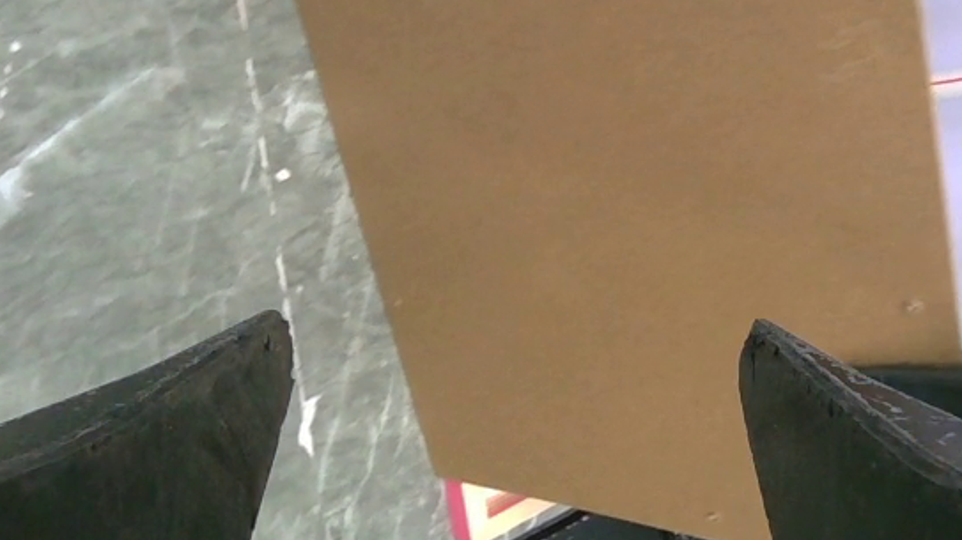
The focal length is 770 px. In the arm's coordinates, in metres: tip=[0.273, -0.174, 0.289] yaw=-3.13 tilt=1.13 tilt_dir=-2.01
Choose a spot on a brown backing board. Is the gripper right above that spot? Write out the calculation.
Brown backing board: pixel (606, 2)
Going straight down, the gripper lands at: (130, 301)
Error right in the image: about 0.110 m
Error up in the image: about 0.117 m
Image right, in the arm's axes = (cos(yaw), sin(yaw)) = (cos(-3.13), sin(-3.13)) = (-1.000, -0.012)
Image up, in the arm's axes = (-sin(yaw), cos(yaw)) = (0.012, -1.000)
Move = error right * image right + error up * image up = 0.110 * (-1.000, -0.012) + 0.117 * (0.012, -1.000) = (-0.109, -0.118) m
Target = tip + move = (0.273, -0.174) + (-0.109, -0.118) = (0.164, -0.292) m
Distance to move = sqrt((-0.109)^2 + (-0.118)^2) = 0.161 m
Lined up (within 0.02 m)? 0.161 >= 0.02, so no
